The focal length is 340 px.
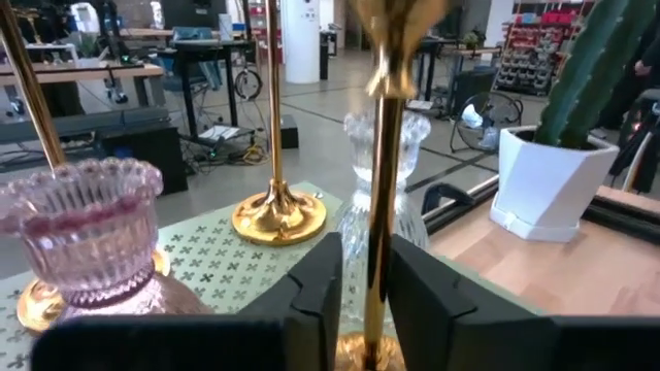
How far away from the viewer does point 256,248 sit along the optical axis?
0.210 metres

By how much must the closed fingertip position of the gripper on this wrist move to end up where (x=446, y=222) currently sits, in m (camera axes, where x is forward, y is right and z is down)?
(0.412, 0.167, 0.033)

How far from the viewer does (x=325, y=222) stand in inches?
9.24

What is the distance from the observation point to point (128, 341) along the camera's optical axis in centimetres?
3.6

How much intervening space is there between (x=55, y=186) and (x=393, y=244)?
0.095 metres

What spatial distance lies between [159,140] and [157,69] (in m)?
0.513

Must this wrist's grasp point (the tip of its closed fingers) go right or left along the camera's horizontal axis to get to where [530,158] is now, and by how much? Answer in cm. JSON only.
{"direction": "right", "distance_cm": 25.6}

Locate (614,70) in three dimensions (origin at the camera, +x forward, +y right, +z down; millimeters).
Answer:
(393, 335, -141)

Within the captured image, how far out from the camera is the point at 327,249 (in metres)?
0.091

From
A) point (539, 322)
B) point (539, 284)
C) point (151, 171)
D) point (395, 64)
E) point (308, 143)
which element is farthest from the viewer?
point (308, 143)

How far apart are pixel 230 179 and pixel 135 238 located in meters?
2.595

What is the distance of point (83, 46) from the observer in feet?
7.024

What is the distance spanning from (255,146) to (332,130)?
37.64 inches

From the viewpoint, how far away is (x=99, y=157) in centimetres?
206.3

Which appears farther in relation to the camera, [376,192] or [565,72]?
[565,72]

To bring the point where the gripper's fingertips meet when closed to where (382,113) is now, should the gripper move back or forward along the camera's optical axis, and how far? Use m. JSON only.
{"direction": "back", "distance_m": 0.036}

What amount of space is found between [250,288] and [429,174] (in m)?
2.633

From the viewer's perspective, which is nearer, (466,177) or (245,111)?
(466,177)

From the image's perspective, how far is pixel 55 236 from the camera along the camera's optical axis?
7.7 centimetres

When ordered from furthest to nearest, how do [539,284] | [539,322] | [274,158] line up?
[539,284] > [274,158] > [539,322]

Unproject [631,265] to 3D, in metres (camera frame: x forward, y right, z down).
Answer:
(0.435, 0.393, 0.101)

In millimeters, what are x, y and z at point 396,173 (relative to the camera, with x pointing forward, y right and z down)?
(79, 15, -4)

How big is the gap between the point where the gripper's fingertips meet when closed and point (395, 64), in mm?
61

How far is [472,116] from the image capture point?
3243mm

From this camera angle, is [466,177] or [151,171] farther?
[466,177]

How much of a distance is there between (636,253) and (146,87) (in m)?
3.088

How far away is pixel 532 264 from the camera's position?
435 millimetres
